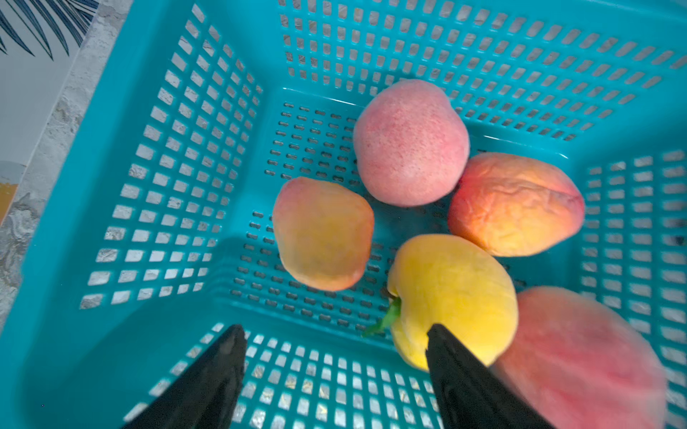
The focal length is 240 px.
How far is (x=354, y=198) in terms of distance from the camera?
15.2cm

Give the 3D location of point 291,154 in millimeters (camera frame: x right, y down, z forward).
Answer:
(-42, -41, 214)

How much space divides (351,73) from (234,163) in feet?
0.389

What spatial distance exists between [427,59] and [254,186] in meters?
0.165

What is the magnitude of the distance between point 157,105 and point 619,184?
31.5cm

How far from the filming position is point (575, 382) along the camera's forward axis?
0.398ft

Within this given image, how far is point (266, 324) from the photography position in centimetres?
19.0

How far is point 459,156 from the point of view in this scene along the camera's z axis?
0.146m

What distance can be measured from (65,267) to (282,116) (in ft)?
0.549

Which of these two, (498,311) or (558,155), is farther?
(558,155)

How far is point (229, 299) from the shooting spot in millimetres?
198

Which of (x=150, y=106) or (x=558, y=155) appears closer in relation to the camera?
(x=150, y=106)

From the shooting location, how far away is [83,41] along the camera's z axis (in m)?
0.265

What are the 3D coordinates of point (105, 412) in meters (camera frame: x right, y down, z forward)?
(-0.105, 0.088, 0.108)

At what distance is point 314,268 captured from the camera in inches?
5.64

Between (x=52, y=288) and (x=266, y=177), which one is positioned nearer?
(x=52, y=288)

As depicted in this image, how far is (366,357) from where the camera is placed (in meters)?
0.182

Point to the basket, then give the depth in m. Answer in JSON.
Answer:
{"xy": [111, 129], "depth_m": 0.112}
